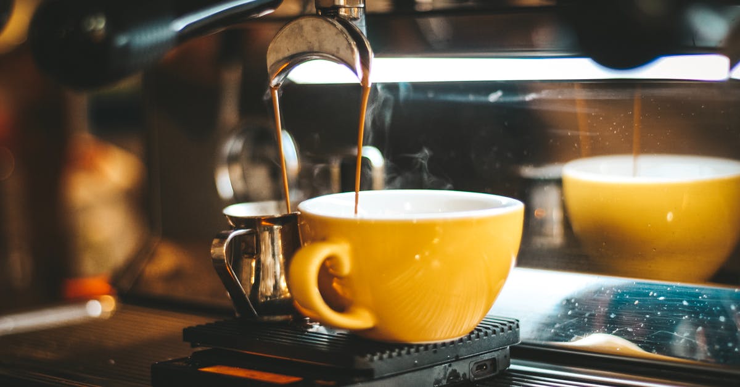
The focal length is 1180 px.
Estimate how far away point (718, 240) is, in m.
0.572
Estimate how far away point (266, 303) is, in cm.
58.5
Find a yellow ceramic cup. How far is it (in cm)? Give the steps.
Pixel: (403, 261)
Edges: (288, 274), (517, 250)
Span in pixels = sqrt((517 - 288)^2 + (274 - 250)^2) = 230 px
Physical span ≈ 10.3 cm
Depth = focal length * physical span / span in pixels = 1180 * 10.3 / 230 = 52.8 cm
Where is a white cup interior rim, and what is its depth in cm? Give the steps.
Pixel: (409, 205)
Edges: (298, 205), (522, 205)
Span in pixels = 522 - 298 = 224 px
Physical span ≈ 11.2 cm
Depth = focal length * physical span / span in pixels = 1180 * 11.2 / 224 = 59.0 cm
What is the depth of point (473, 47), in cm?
62.8
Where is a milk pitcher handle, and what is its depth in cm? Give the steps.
Pixel: (229, 271)
Edges: (221, 231), (243, 316)
Span in pixels = sqrt((243 - 221)^2 + (316 - 231)^2) = 88 px
Physical span ≈ 4.3 cm
Depth = focal length * physical span / span in pixels = 1180 * 4.3 / 88 = 57.7 cm
